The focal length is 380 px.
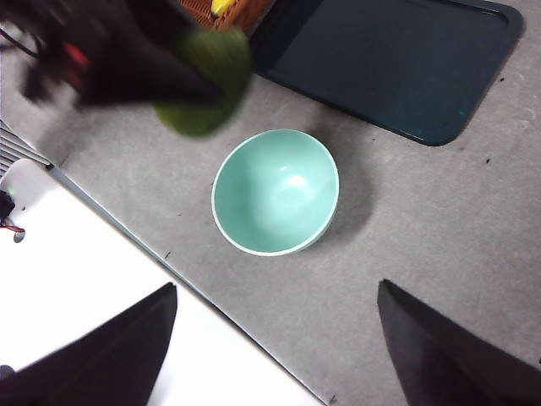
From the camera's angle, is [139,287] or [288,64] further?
[288,64]

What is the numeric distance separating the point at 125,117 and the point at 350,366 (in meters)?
0.403

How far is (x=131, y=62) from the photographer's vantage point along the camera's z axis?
0.192 m

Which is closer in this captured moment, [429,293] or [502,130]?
[429,293]

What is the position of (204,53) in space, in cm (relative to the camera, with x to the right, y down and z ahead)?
(-4.0, -8.3, 21.4)

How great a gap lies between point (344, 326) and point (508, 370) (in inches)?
10.86

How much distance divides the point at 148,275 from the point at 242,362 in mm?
143

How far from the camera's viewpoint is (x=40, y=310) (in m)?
0.448

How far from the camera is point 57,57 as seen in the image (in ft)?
0.674

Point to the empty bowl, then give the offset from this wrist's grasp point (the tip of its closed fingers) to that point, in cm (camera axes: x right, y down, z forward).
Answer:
(276, 193), offset (-0.1, -3.9, 27.3)

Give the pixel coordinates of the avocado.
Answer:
[228,71]

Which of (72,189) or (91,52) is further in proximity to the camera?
(72,189)

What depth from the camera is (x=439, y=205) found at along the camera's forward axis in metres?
0.342

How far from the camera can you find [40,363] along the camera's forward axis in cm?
7.7

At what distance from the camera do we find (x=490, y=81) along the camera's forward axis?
36.0cm

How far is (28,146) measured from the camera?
553 mm

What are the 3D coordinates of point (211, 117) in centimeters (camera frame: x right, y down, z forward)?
(-4.1, -5.2, 23.7)

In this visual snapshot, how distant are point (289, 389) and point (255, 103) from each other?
301 millimetres

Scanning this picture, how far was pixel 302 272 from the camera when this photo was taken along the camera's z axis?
364 millimetres
